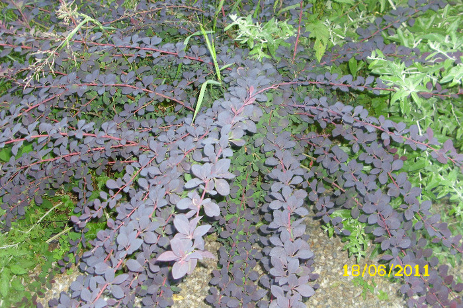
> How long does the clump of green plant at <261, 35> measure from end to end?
17 centimetres.
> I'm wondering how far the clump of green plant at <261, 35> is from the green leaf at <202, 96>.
28 centimetres.
